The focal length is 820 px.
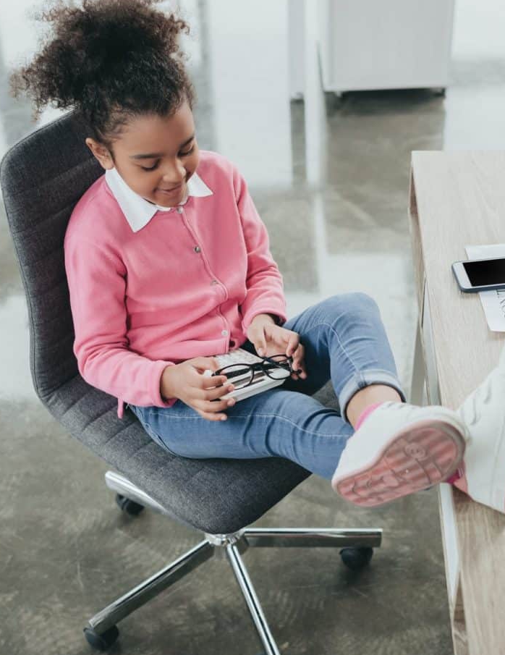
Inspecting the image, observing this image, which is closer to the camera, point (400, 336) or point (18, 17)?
point (400, 336)

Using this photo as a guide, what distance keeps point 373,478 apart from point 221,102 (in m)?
2.84

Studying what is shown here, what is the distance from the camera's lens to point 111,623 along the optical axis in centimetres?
151

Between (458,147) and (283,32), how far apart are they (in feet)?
4.73

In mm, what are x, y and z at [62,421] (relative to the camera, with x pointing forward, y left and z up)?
(1414, 327, -162)

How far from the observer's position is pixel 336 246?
2.62m

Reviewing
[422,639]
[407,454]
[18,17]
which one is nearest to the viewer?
[407,454]

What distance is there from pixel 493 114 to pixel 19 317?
6.76 feet

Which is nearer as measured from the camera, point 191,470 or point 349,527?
point 191,470

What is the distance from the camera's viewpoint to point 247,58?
392cm

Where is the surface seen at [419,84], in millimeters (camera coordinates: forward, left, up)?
(3394, -693, 1005)

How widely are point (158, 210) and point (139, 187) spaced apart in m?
0.08

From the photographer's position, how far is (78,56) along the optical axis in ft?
3.96

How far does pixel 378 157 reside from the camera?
306cm

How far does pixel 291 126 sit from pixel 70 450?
73.6 inches

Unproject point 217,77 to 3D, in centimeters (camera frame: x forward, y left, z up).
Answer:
(378, 16, 115)

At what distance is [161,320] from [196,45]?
2.97 m

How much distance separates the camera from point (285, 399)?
1258 millimetres

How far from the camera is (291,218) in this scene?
277cm

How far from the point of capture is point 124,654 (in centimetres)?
153

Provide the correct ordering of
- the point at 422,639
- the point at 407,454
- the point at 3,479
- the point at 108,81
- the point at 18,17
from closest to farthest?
the point at 407,454 < the point at 108,81 < the point at 422,639 < the point at 3,479 < the point at 18,17

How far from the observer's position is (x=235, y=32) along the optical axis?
13.6 feet

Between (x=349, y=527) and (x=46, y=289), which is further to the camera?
(x=349, y=527)
